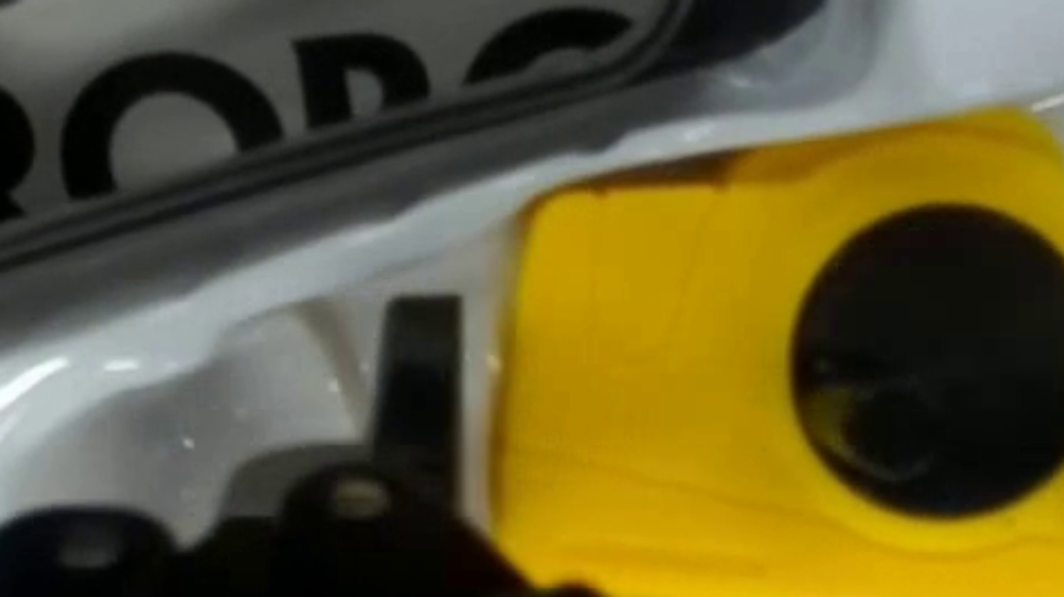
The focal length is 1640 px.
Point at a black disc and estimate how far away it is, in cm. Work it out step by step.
Location: (948, 336)
Endpoints: (835, 473), (1056, 252)
Size in the image = √((1056 - 835)² + (473 - 252)²) = 313 px
True size ≈ 3.0 cm
Distance = focal length × true size / size in the image = 1640 × 3.0 / 313 = 15.7 cm
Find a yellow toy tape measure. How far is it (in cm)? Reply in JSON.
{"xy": [830, 385], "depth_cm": 16.1}
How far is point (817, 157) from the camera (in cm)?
16.0
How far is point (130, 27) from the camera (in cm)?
19.7
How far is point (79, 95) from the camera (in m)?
0.201
